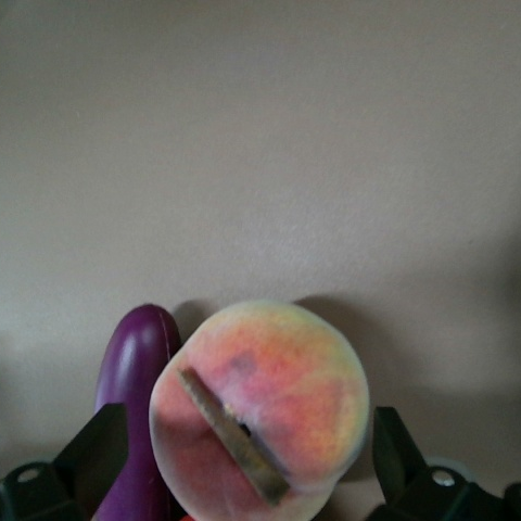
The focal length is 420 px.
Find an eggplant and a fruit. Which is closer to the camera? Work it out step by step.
Eggplant: at (144, 341), depth: about 17.3 cm
Fruit: at (282, 373), depth: about 12.5 cm
Comparison: 12.5 < 17.3
Closer: fruit
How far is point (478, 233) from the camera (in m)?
0.165
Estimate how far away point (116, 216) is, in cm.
22.9
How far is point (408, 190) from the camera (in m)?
0.176
